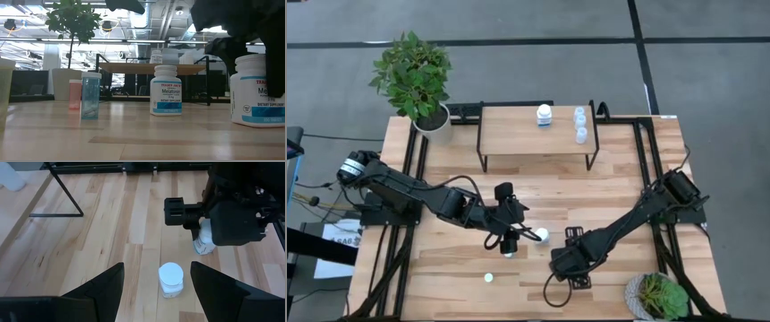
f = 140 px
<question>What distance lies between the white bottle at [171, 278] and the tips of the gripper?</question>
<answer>about 132 millimetres</answer>
